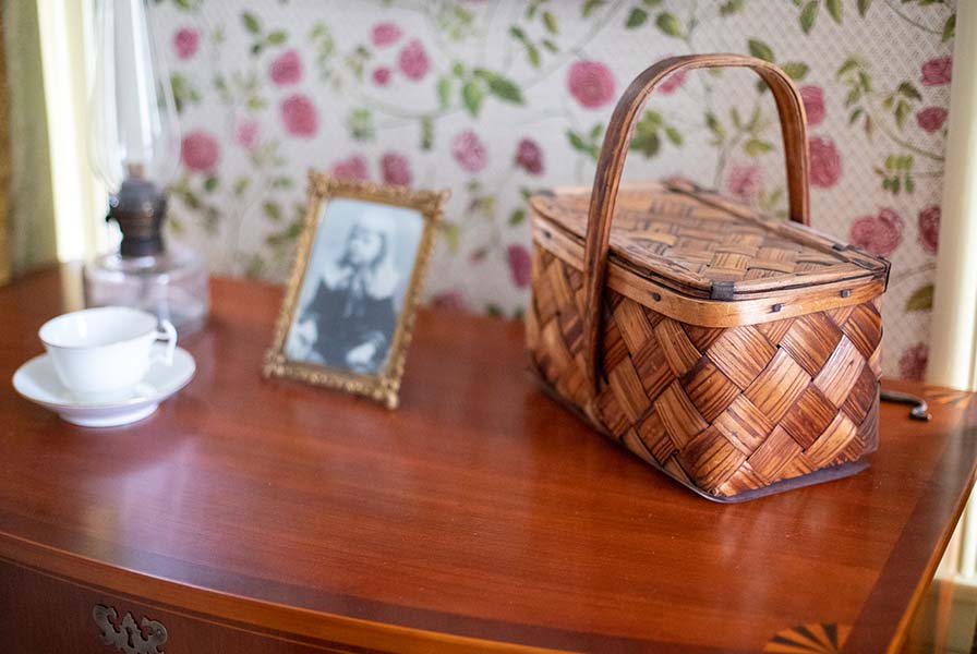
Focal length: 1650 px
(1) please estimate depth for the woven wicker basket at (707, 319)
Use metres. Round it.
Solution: 1.15 metres.
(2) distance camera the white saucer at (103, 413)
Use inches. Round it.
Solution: 51 inches.
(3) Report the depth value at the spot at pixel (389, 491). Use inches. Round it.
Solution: 48 inches.
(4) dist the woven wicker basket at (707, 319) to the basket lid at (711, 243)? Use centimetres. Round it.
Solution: 11 centimetres.
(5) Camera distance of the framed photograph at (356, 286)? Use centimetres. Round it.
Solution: 137 centimetres.
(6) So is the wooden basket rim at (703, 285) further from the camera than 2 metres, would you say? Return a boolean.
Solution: False
